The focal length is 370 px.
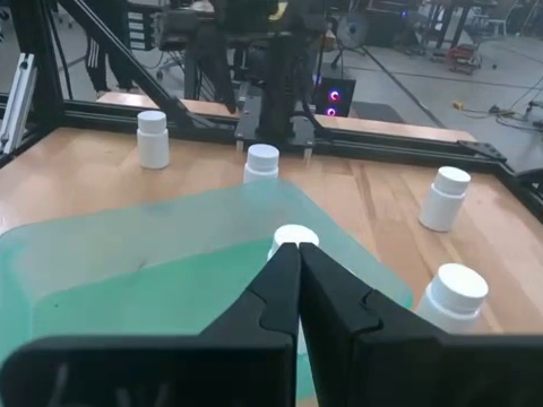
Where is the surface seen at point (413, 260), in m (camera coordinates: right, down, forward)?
(0.154, 0.062, 0.402)

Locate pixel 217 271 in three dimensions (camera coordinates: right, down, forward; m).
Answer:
(-0.051, 0.065, 0.351)

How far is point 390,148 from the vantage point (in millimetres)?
611

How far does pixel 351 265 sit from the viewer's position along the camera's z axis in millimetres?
304

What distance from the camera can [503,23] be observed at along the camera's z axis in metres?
4.349

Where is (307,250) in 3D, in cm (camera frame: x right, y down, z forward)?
(1.0, 1.3, 10.1)

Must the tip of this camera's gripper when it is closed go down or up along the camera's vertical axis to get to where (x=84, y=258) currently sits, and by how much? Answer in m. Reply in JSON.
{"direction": "down", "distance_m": 0.027}

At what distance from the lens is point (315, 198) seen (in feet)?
1.599

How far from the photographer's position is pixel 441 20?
438.5 centimetres

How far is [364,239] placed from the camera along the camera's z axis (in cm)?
42.4

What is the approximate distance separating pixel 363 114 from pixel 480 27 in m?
2.409

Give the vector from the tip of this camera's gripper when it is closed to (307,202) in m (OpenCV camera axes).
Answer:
(0.025, -0.019, 0.243)

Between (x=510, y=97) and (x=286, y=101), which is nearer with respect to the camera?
(x=286, y=101)

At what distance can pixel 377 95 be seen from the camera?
3671 millimetres

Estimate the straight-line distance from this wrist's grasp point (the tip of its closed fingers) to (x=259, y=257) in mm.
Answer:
269

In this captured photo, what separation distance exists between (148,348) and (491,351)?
1.29 inches

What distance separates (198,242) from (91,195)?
170mm

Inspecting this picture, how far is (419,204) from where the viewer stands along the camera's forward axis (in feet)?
1.657

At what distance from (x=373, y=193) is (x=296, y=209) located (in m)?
0.189

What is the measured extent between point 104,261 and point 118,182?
173mm

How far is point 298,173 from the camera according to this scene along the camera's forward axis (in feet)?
1.775

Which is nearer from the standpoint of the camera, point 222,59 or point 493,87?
point 222,59

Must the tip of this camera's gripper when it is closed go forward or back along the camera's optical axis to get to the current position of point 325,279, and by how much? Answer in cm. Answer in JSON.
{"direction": "back", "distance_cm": 2.7}

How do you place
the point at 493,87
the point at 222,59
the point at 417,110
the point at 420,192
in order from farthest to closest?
the point at 493,87 → the point at 417,110 → the point at 420,192 → the point at 222,59

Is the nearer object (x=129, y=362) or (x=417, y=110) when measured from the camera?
(x=129, y=362)

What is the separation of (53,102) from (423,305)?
58.1cm

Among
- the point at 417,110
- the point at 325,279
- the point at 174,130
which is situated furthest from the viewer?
the point at 417,110
